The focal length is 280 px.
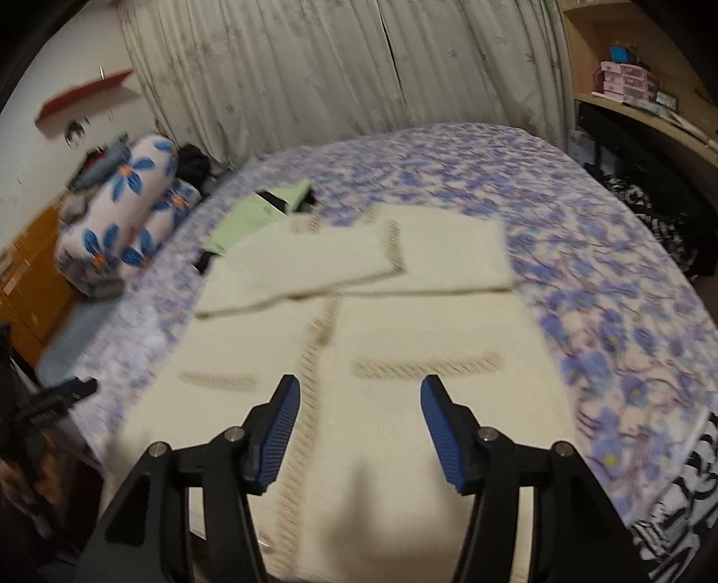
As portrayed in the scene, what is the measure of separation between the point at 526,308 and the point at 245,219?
0.651 metres

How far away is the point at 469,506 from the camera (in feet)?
0.508

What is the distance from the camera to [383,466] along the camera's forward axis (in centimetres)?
19.6

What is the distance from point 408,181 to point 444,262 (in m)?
0.371

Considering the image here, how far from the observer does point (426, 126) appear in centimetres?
107.2

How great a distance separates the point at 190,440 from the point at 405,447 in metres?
0.246

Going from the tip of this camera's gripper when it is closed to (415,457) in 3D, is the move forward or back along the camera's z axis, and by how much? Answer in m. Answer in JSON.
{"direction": "forward", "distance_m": 0.066}

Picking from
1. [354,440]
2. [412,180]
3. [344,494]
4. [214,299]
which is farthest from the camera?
[412,180]

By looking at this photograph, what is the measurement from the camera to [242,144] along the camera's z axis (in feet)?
4.280

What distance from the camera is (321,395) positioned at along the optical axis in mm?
254

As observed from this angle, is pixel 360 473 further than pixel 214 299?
No

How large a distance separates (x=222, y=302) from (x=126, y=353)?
11.32 inches

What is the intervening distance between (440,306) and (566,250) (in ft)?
0.874

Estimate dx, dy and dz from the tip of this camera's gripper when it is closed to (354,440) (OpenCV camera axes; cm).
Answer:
(-0.6, 7.7, 8.9)

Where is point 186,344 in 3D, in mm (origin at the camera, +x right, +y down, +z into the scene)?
(-291, 61, 393)

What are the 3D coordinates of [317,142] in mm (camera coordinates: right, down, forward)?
(-244, -940, 1345)

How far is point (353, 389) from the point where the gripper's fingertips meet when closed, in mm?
129

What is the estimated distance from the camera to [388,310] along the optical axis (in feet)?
1.147

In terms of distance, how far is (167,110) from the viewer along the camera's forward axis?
102.1cm

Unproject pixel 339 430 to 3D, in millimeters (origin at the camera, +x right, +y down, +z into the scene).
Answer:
(-18, 109, 227)

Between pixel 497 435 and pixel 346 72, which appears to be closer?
pixel 497 435

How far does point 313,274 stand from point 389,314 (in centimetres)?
14.6

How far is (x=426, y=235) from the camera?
0.449 meters

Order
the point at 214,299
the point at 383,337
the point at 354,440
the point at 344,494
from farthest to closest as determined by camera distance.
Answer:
the point at 214,299, the point at 383,337, the point at 354,440, the point at 344,494

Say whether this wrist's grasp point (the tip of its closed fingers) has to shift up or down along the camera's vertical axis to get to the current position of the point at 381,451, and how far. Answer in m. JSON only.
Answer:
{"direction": "down", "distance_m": 0.082}

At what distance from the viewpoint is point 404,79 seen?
100.2 centimetres

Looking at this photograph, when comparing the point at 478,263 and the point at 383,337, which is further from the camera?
the point at 478,263
